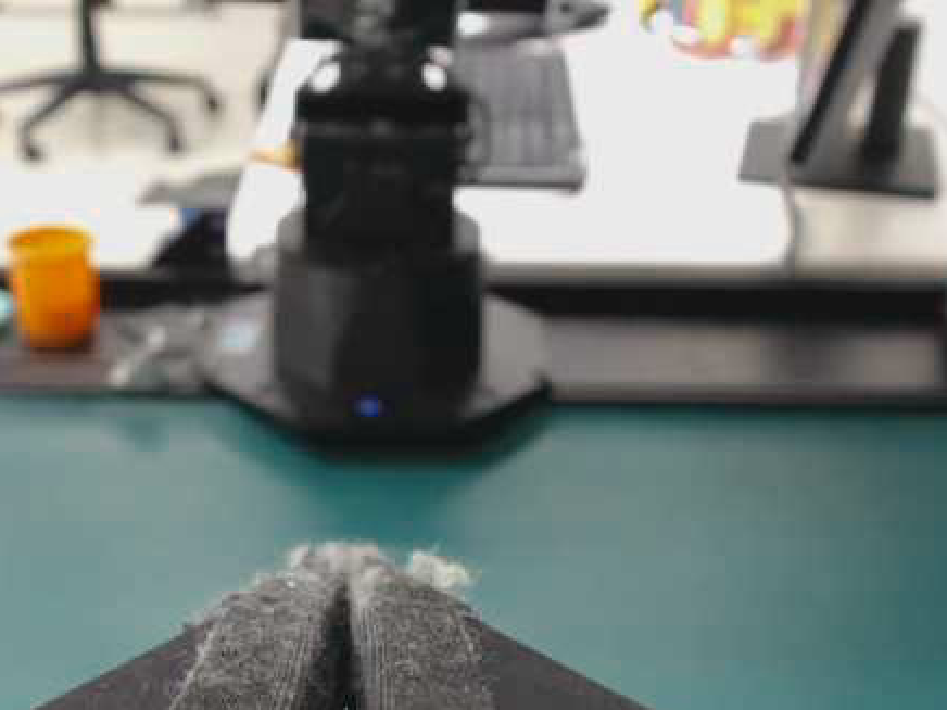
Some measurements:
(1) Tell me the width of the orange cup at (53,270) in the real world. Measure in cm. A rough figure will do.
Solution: 6 cm
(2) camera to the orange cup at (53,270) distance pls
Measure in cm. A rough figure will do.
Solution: 94 cm
